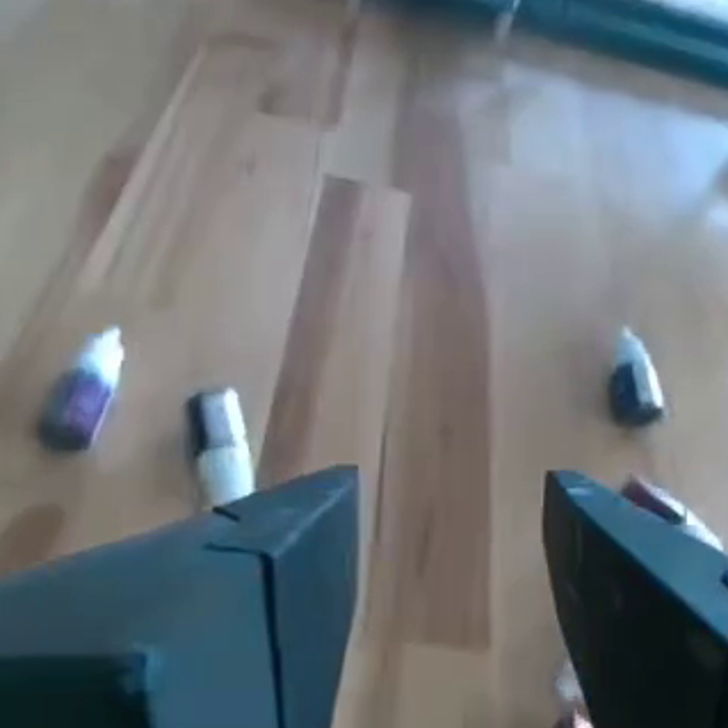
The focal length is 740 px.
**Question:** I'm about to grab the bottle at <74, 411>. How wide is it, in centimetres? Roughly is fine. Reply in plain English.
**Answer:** It's about 2 cm across.

